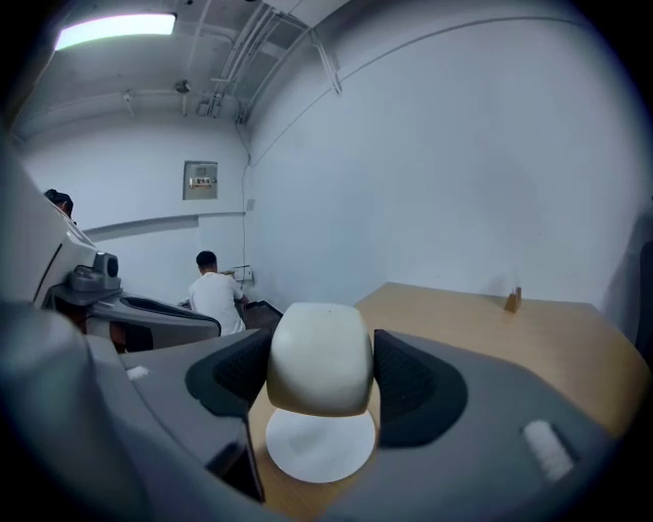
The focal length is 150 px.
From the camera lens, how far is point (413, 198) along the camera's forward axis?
57.2cm

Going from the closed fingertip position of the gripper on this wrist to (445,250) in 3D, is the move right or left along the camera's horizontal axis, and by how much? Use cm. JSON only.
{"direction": "right", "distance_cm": 47.3}

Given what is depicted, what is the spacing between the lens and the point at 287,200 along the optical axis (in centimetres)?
124.3

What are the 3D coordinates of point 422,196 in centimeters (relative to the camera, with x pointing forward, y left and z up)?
(54.2, -39.4, 25.2)

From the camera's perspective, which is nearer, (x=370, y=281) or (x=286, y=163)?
(x=370, y=281)

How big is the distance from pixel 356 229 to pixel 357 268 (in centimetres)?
21.1

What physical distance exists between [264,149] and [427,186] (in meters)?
1.683

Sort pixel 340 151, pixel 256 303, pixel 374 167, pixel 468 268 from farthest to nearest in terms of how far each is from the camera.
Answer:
pixel 256 303
pixel 340 151
pixel 374 167
pixel 468 268

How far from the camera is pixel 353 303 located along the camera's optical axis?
89.7 cm

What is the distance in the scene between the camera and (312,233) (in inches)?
42.08

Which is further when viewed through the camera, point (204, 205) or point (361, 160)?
point (204, 205)

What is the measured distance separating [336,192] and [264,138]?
1.332 metres

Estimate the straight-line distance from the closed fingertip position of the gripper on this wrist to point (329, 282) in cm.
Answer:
92.0

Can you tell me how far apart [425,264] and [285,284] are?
1235 millimetres

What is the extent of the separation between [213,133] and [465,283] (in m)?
2.845

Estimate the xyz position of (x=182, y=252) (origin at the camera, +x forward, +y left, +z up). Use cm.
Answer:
(146.0, 172.0, 7.1)

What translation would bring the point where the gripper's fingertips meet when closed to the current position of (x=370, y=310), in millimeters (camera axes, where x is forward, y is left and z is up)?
(384, -157, -121)

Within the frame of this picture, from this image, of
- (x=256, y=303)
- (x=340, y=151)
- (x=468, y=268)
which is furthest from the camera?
(x=256, y=303)

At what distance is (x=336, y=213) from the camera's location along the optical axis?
34.95 inches

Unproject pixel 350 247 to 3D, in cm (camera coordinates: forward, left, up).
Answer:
(85.4, -13.8, 6.2)

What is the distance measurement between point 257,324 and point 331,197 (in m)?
1.613

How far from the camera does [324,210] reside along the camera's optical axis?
0.951 metres

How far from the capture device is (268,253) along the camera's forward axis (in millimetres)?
1639

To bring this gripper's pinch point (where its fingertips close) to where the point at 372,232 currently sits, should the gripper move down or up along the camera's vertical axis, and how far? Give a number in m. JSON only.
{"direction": "up", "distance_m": 0.178}

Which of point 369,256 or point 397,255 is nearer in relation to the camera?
point 397,255

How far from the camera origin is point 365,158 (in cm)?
69.0

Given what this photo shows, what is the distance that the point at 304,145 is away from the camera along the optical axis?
3.265 feet
